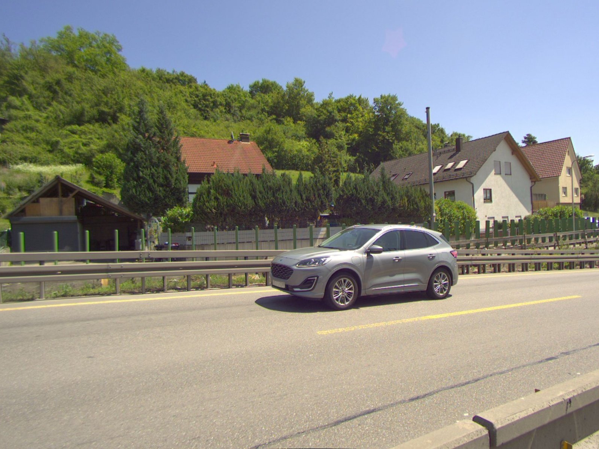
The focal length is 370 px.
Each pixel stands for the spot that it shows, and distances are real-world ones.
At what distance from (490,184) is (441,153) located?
6931mm

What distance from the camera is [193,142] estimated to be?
111ft

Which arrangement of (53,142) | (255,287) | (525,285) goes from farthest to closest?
(53,142), (525,285), (255,287)

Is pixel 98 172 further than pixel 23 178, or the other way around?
pixel 98 172

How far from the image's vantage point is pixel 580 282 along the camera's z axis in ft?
35.6

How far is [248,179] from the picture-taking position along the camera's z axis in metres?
19.9

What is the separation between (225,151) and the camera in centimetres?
3398

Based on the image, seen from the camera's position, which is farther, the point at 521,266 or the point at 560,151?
the point at 560,151

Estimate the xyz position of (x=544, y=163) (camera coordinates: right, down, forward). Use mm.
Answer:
(33504, -8024, 48971)

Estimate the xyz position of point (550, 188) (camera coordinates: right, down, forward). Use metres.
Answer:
(33.53, -4.68, 47.78)

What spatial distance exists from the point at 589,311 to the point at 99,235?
28360mm

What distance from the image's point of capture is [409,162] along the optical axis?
4463 centimetres

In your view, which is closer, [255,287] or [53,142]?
[255,287]

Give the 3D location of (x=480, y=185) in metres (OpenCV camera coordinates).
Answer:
(17.66, -3.64, 35.25)

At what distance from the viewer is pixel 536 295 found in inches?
337

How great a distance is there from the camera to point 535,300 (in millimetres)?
7854

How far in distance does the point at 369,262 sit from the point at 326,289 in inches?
71.4

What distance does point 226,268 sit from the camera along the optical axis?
9.14 meters

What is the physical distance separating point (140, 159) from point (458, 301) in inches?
757

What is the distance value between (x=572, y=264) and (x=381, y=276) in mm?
15985

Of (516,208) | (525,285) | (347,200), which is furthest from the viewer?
(516,208)

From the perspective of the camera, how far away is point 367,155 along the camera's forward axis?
65.8 meters

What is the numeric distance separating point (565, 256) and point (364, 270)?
1527 centimetres
